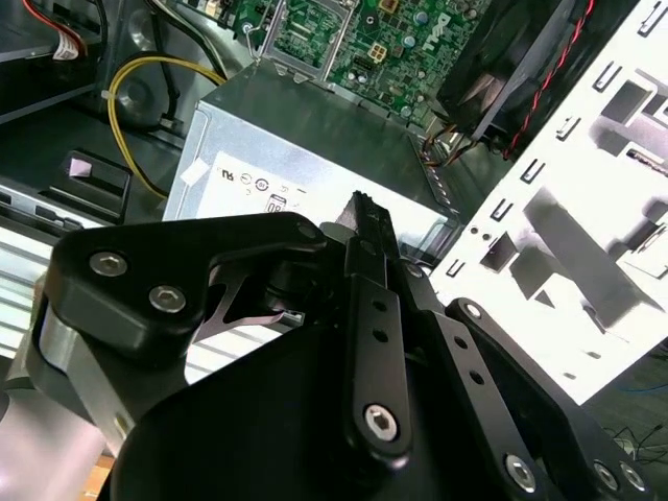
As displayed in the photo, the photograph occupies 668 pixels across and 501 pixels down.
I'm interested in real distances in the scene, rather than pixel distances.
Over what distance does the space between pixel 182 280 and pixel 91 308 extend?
0.054ft

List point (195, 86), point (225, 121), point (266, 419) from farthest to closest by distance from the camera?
point (195, 86)
point (225, 121)
point (266, 419)

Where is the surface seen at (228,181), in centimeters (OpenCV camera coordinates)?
(-5.2, -3.3, 20.5)

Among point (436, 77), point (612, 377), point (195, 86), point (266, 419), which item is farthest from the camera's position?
point (612, 377)

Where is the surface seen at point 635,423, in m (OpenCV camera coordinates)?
(1.374, 0.801, 1.858)

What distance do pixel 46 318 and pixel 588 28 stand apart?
0.665 feet

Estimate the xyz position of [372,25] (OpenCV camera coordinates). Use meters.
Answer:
(0.028, -0.157, 0.291)

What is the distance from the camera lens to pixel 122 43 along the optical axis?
310mm

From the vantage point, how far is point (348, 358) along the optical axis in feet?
0.247

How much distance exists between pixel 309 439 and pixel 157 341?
1.21 inches

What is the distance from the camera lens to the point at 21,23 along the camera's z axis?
250 millimetres

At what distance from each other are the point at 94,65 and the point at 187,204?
182mm

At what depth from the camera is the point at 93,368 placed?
0.237ft

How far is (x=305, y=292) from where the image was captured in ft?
0.377

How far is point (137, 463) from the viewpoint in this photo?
0.053 meters

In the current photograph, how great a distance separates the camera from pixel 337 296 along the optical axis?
0.105m

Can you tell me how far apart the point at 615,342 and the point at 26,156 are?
1.885 feet

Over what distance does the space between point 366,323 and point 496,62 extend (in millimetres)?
174

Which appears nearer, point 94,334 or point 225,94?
point 94,334

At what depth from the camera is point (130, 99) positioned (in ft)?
1.093

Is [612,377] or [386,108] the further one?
[612,377]

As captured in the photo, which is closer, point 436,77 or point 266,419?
point 266,419

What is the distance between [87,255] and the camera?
3.02 inches
